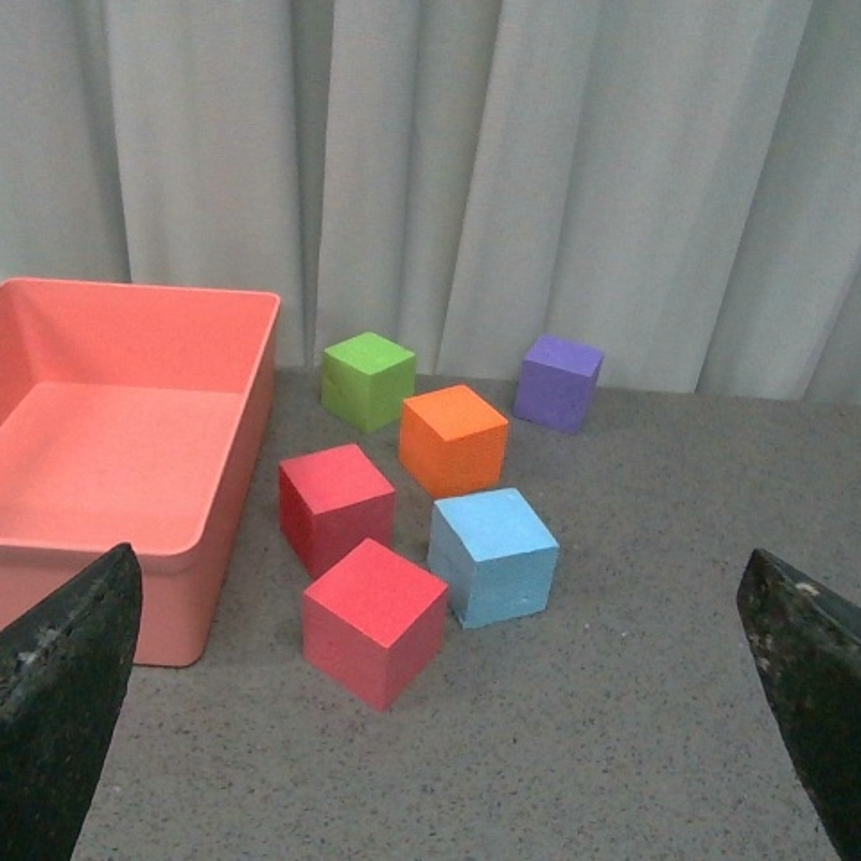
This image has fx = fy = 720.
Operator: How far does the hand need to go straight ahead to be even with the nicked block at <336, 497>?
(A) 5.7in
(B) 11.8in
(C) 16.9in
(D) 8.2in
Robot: (B)
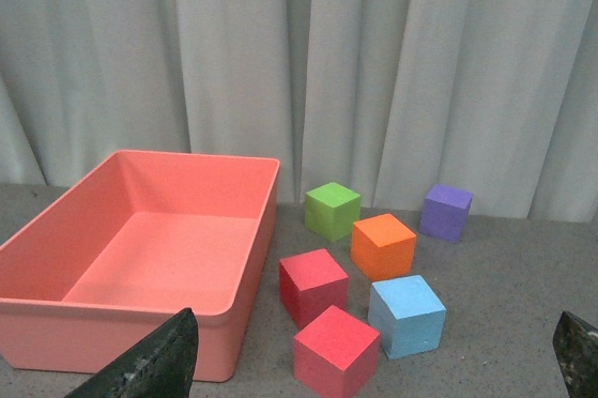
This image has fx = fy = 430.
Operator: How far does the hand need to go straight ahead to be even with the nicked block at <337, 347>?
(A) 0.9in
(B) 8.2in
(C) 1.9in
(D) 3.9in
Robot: (B)
